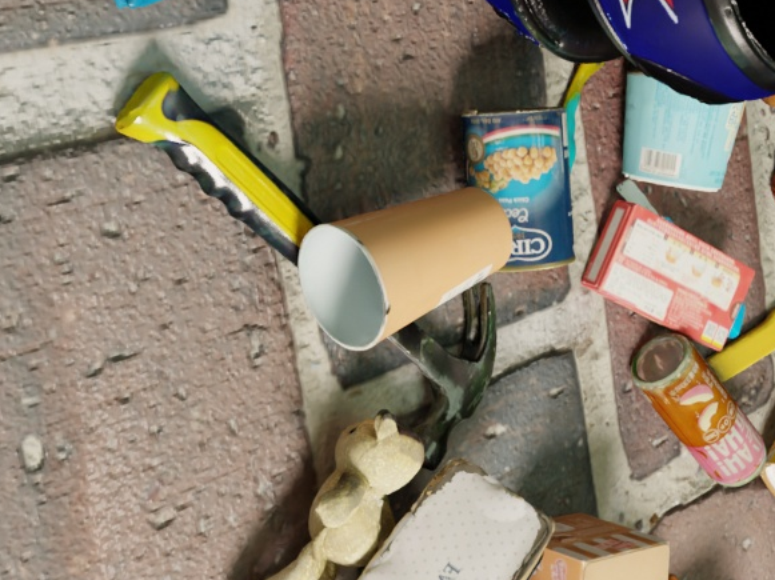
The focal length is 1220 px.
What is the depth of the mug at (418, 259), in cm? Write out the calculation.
Edges: (302, 294), (513, 240)
True size across the view ≈ 13.5 cm
Apparent size = √((513 − 302)² + (294 − 240)²) = 218 px
Distance from the camera = focal length × true size / apparent size = 1220 × 13.5 / 218 = 75.6 cm
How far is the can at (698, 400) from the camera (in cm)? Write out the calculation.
Edges: (645, 341), (752, 479)
True size across the view ≈ 14.5 cm
Apparent size = √((752 − 645)² + (479 − 341)²) = 175 px
Distance from the camera = focal length × true size / apparent size = 1220 × 14.5 / 175 = 101.1 cm
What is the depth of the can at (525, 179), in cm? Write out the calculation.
Edges: (514, 111), (526, 270)
True size across the view ≈ 11.2 cm
Apparent size = √((526 − 514)² + (270 − 111)²) = 159 px
Distance from the camera = focal length × true size / apparent size = 1220 × 11.2 / 159 = 85.9 cm
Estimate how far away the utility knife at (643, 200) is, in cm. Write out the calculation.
Edges: (626, 177), (740, 330)
True size across the view ≈ 16.0 cm
Apparent size = √((740 − 626)² + (330 − 177)²) = 191 px
Distance from the camera = focal length × true size / apparent size = 1220 × 16.0 / 191 = 102.2 cm
